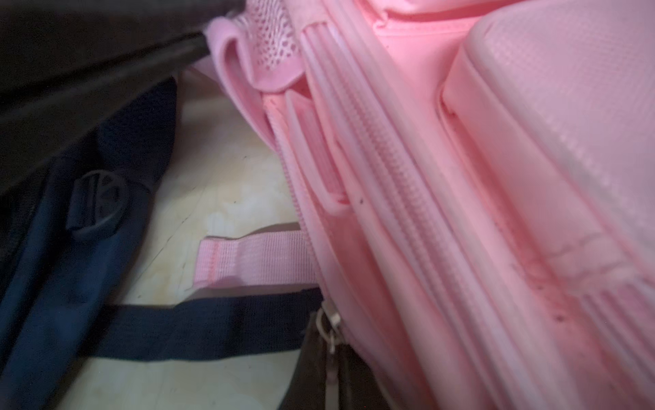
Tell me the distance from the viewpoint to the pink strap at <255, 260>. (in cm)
The pink strap at <255, 260> sits about 13.4 centimetres away.
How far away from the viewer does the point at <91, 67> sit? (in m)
Its depth is about 0.050 metres.
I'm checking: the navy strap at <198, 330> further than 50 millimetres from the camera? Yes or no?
yes
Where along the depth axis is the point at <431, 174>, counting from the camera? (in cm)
Roughly 6.2 centimetres.
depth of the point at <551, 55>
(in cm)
Estimated at 6.7 centimetres.
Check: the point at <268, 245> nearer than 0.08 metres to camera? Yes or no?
no
